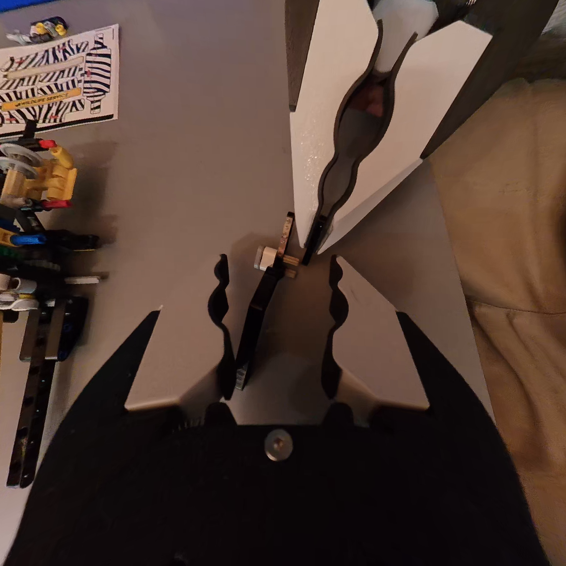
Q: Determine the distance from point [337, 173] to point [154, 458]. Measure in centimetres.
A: 17.7
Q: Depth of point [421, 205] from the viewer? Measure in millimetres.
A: 157
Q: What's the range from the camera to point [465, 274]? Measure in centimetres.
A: 19.9
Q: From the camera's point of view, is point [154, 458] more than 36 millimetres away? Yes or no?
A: Yes.
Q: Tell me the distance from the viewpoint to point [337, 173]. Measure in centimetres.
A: 16.8
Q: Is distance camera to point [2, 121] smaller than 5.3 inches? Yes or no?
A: No.
